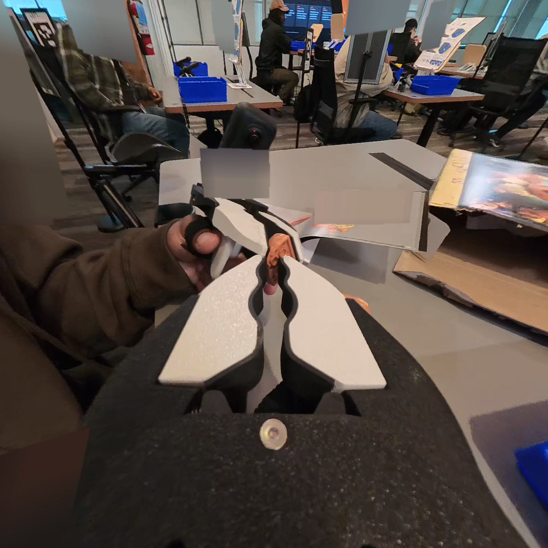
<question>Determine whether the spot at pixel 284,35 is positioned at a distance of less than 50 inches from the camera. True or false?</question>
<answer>false</answer>
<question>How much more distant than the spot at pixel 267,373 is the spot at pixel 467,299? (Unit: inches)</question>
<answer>It's 1.8 inches farther away.</answer>
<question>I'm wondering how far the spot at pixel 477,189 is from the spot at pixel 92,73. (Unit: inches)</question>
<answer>Just about 84.0 inches.</answer>
